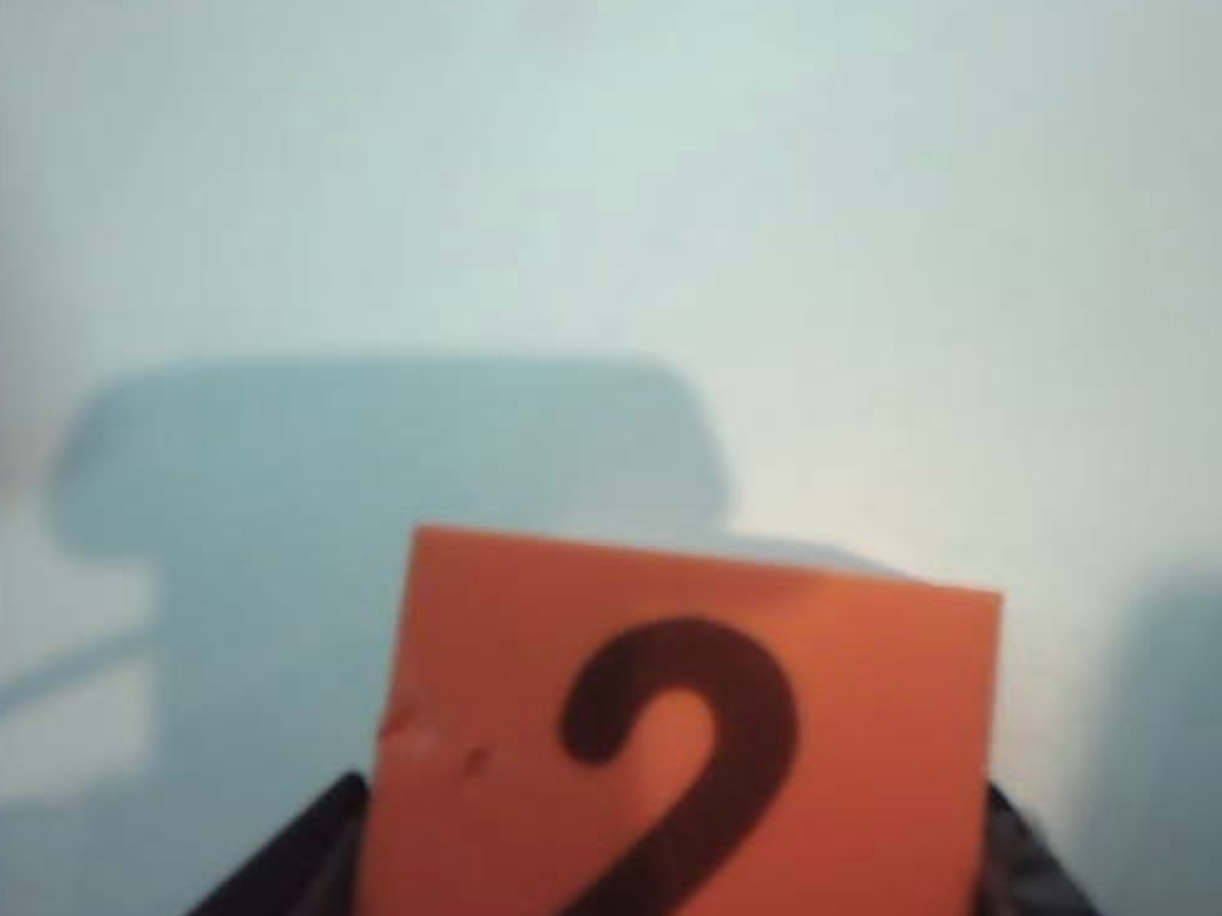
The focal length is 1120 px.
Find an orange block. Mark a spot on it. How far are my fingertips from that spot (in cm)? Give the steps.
Where the fingertips would meet: at (666, 820), depth ≈ 9.5 cm
Orange block: at (682, 751), depth ≈ 9.1 cm
Ahead = object depth - fingertip depth = 9.1 - 9.5 = -0.4 cm
Right of the fingertips ≈ 0.2 cm
Down from the fingertips ≈ -0.7 cm
Total distance = √(ahead² + right² + down²) = √((-0.4)² + 0.2² + (-0.7)²) = 0.8 cm
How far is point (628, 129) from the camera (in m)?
0.155
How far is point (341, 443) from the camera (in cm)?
14.6
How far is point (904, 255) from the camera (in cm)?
15.3
